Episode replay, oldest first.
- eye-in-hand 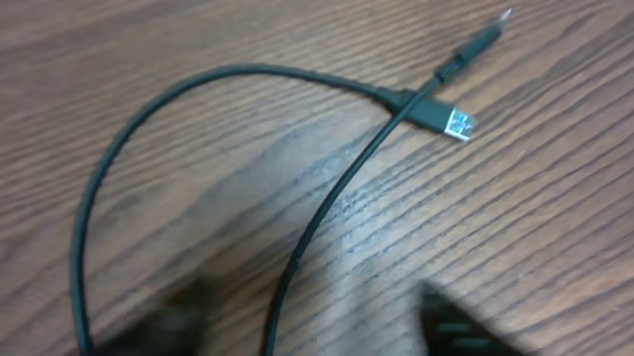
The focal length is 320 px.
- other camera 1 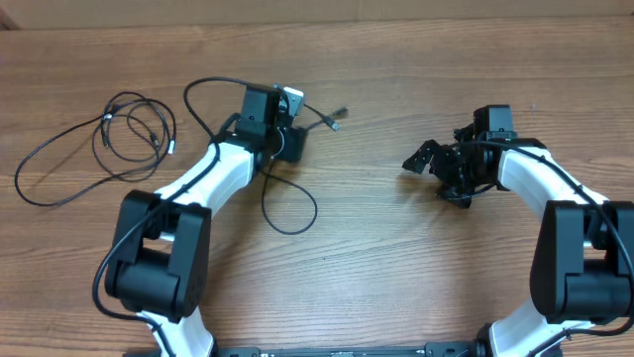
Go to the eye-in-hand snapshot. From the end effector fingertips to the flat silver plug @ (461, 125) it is 11.0 cm.
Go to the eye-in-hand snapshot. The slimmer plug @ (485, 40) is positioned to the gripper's right.
